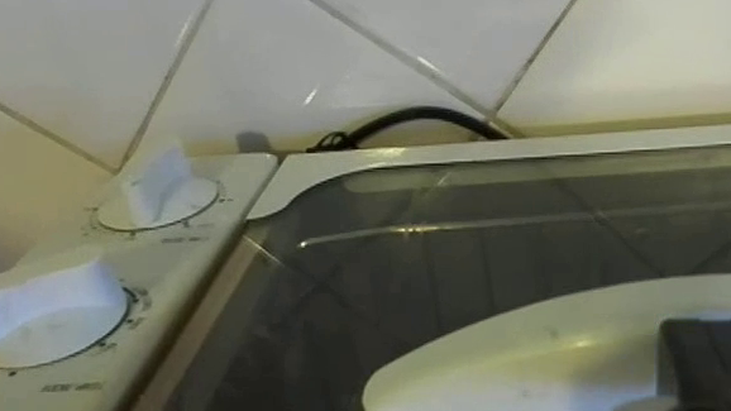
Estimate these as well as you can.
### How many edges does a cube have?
Twelve edges

### So how far is the point seen at (533, 251) from the white handle seen at (507, 364) in cm?
10.7 cm.

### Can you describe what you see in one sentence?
I see a white appliance, perhaps a small oven or microwave, with two dials and a dark glass panel, and a black cable behind it against a tiled wall.

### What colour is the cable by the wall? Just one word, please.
Black

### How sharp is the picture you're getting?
It's rather soft and blurry, with little fine detail.

